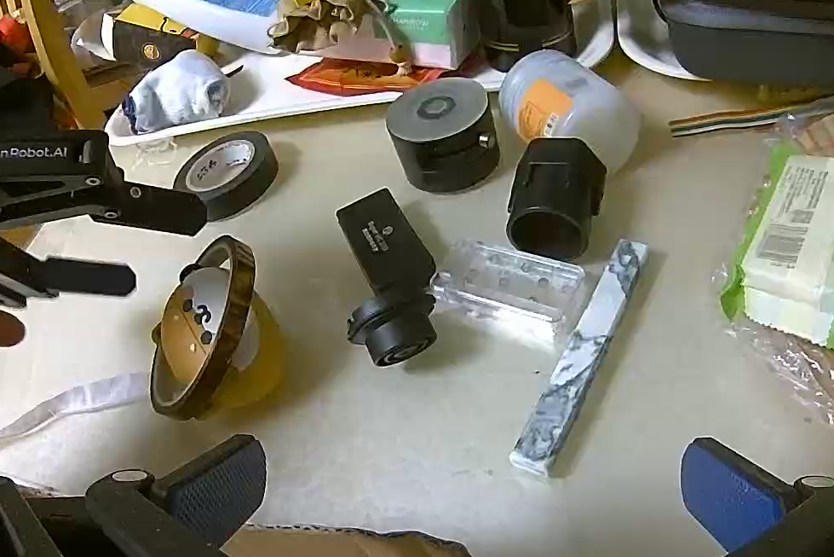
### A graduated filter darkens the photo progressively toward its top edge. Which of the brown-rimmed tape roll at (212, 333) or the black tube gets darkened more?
the black tube

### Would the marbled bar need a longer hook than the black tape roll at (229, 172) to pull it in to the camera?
no

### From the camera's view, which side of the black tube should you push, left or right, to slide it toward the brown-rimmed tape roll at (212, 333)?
right

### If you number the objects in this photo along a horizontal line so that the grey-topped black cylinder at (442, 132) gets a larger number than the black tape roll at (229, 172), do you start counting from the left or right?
left

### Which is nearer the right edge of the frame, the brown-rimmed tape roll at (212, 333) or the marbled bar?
the marbled bar

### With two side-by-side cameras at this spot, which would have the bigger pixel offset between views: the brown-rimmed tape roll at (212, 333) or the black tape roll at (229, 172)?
the brown-rimmed tape roll

